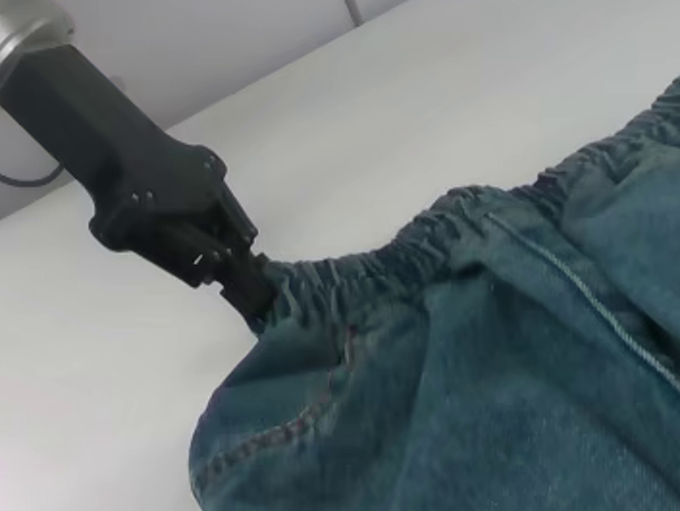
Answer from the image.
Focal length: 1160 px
> Camera-to-point at (x=588, y=247) range? Answer in centimetres. A rough figure will do. Leave out the unit.
40
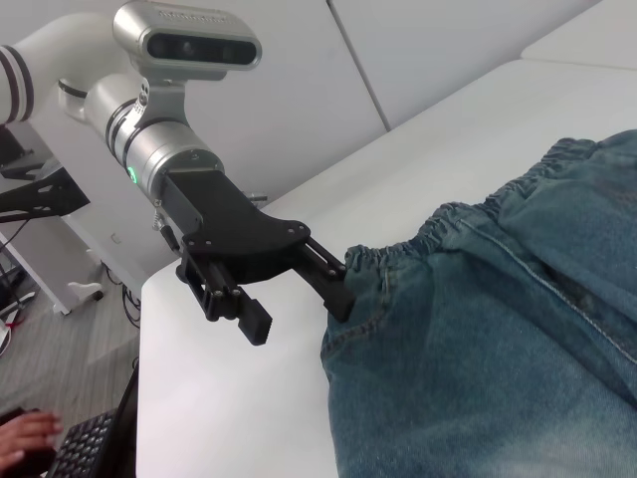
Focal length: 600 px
> Camera-to-keyboard near (x=70, y=447) range? Answer in centimetres. A rough figure will do. Leave out the unit.
82
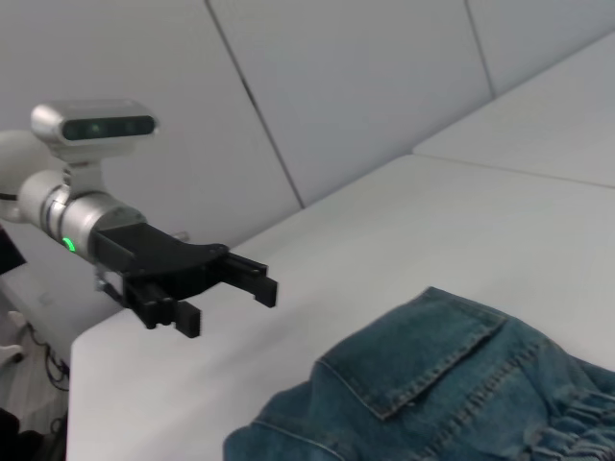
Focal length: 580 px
> Camera-to-shorts near (x=432, y=385) range? Answer in centimetres. A rough figure will do. Leave out the unit.
40
